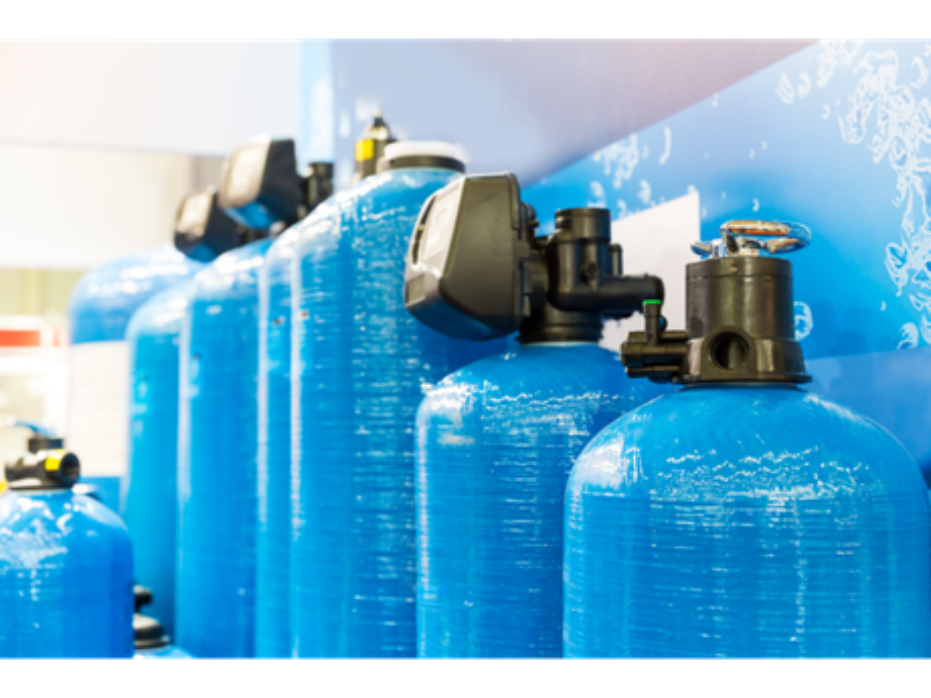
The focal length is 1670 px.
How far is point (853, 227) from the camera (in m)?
2.399
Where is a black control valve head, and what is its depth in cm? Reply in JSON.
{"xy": [515, 268], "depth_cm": 240.5}
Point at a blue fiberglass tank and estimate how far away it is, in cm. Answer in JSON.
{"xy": [223, 415], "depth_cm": 327.5}
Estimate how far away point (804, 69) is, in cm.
251.0
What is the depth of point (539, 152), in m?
3.306
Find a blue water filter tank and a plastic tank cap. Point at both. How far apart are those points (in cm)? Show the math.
Blue water filter tank: at (361, 413), depth ~ 267.6 cm
Plastic tank cap: at (424, 150), depth ~ 283.5 cm
Offset across the image ~ 45.2 cm
Depth offset = 283.5 - 267.6 = 15.9 cm
Straight-line distance = sqrt(offset across the image**2 + depth offset**2) = sqrt(45.2**2 + 15.9**2) = 47.9 cm
